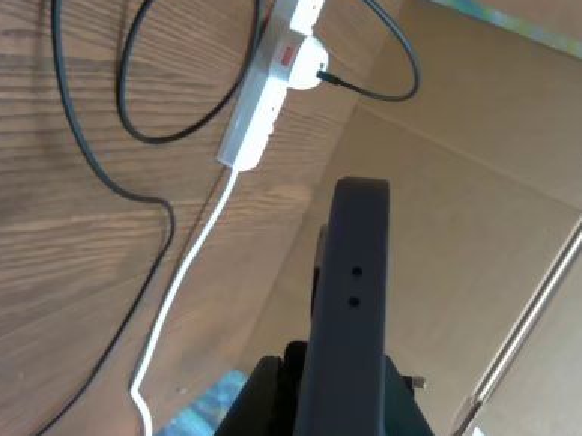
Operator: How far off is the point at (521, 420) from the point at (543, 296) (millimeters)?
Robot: 228 mm
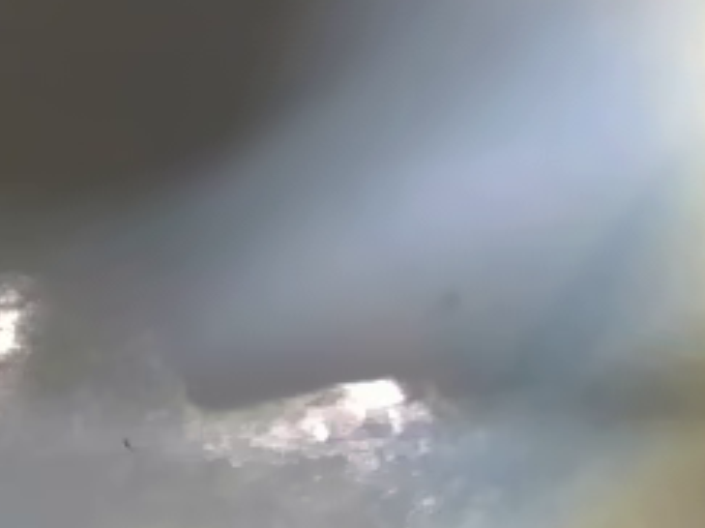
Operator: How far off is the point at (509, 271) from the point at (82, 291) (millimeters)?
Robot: 35 mm
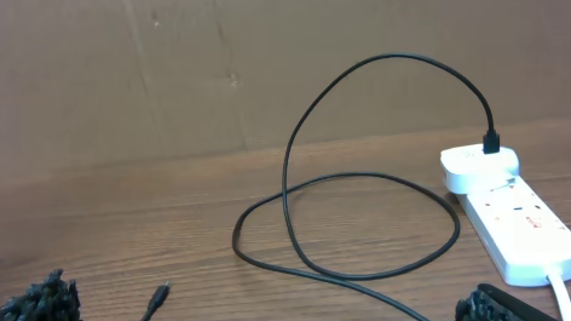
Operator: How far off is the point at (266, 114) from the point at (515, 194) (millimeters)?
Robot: 376 mm
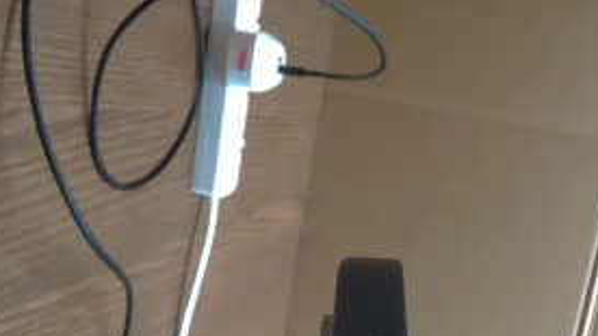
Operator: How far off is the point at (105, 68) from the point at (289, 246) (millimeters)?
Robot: 588 mm
